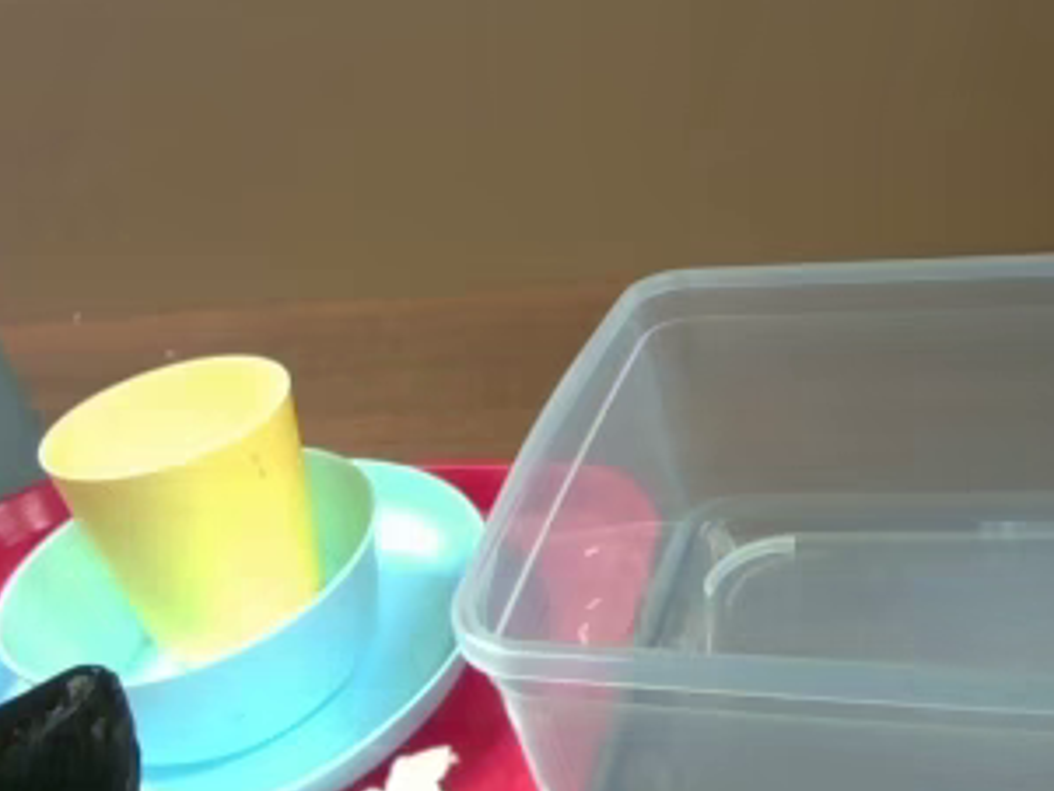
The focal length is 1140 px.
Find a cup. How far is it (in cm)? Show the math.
Pixel: (173, 453)
Endpoints: (99, 554), (299, 454)
Span in pixels = √((299 − 99)² + (554 − 454)²) = 224 px
Actual span ≈ 6.5 cm
Depth = focal length × actual span / span in pixels = 1140 × 6.5 / 224 = 33.1 cm
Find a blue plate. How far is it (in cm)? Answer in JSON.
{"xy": [257, 785], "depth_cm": 32.2}
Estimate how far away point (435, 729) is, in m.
0.346
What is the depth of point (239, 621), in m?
0.361
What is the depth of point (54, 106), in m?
0.644
